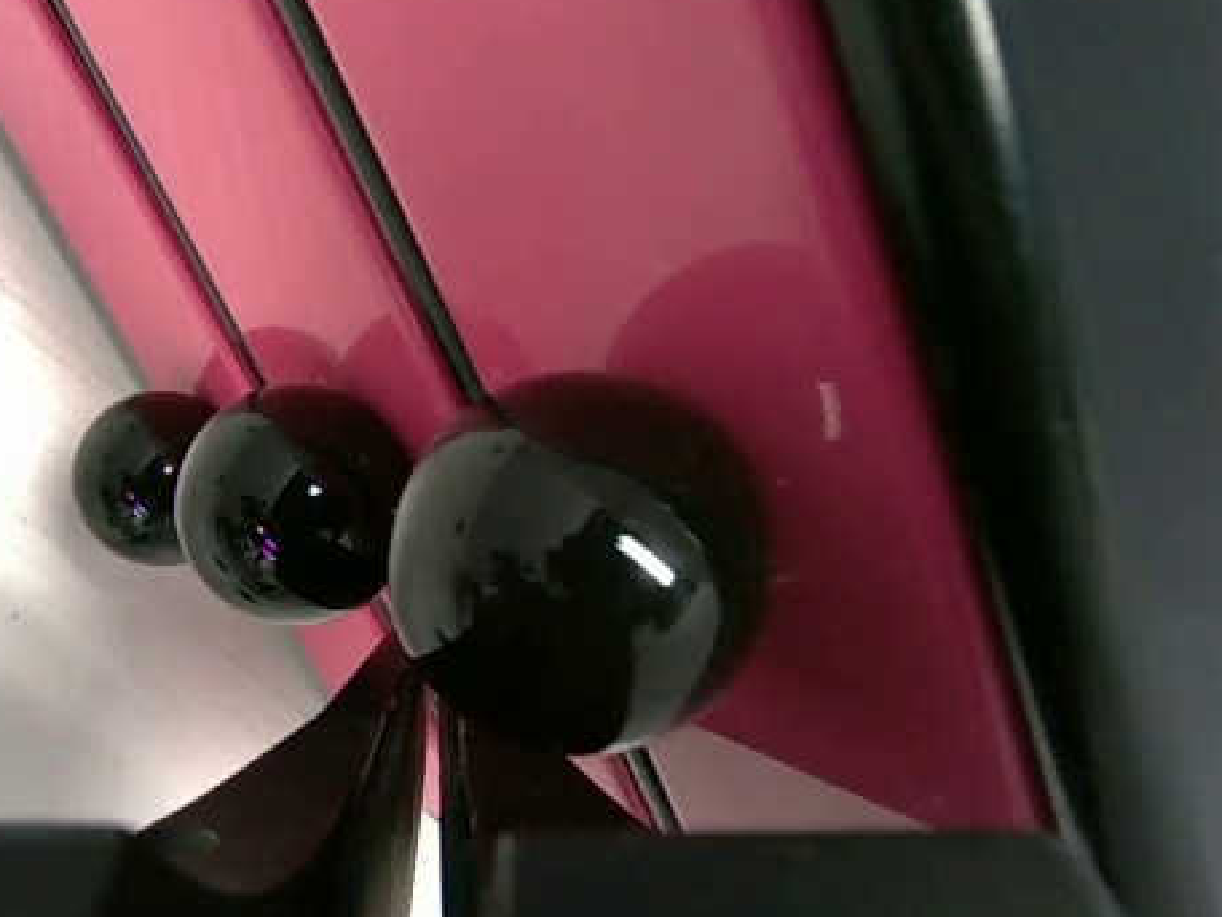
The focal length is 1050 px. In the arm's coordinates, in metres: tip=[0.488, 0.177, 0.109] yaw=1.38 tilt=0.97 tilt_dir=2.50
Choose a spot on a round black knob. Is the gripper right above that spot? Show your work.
Round black knob: at (580, 559)
Going straight down, the gripper lands at: (433, 650)
Error right in the image ≈ -0.029 m, after correcting for the viewing angle (in raw pixels, the point is right of the landing spot)
Error up in the image ≈ 0.019 m
Image right, in the arm's axes = (cos(yaw), sin(yaw)) = (cos(1.38), sin(1.38)) = (0.190, 0.982)
Image up, in the arm's axes = (-sin(yaw), cos(yaw)) = (-0.982, 0.190)
Move = error right × image right + error up × image up = -0.029 × (0.190, 0.982) + 0.019 × (-0.982, 0.190) = (-0.024, -0.025) m
New position = tip + move = (0.488, 0.177) + (-0.024, -0.025) = (0.464, 0.152) m
Length of the move = √((-0.024)² + (-0.025)²) = 0.035 m
Lined up (within 0.02 m)? 0.035 ≥ 0.02, so no
